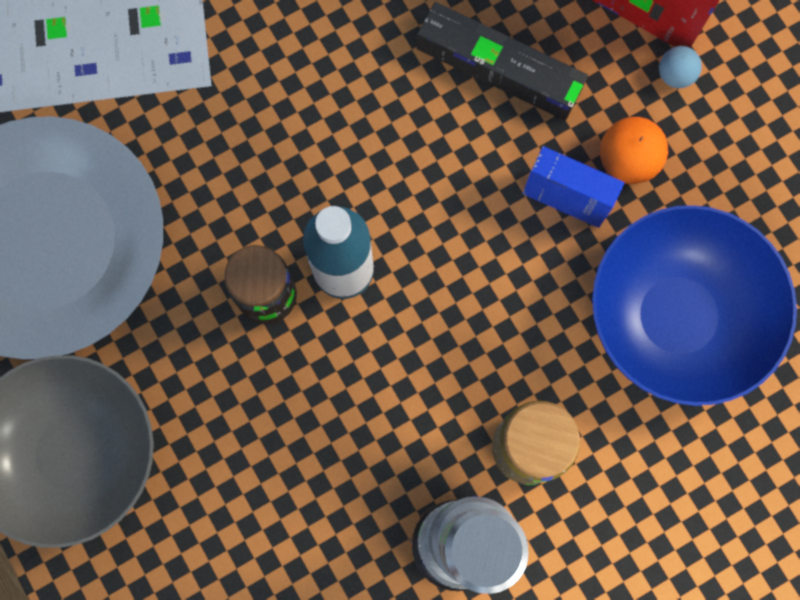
the box at pixel (572, 187) to the bottle at pixel (339, 252) straight line: 24.6 cm
the bottle at pixel (339, 252) distance from lens: 101.9 cm
3D dist the jar at pixel (536, 443) to the bowl at pixel (69, 450): 46.2 cm
the point at (701, 180)–the point at (105, 482) distance: 67.6 cm
camera-to-bowl at pixel (69, 450) distance: 113.5 cm
